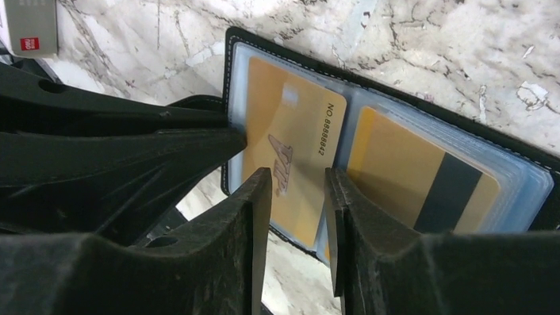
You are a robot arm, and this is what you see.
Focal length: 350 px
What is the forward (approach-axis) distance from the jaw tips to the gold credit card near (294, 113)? 23mm.
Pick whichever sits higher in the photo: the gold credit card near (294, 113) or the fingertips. The gold credit card near (294, 113).
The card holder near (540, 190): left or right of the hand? Right.
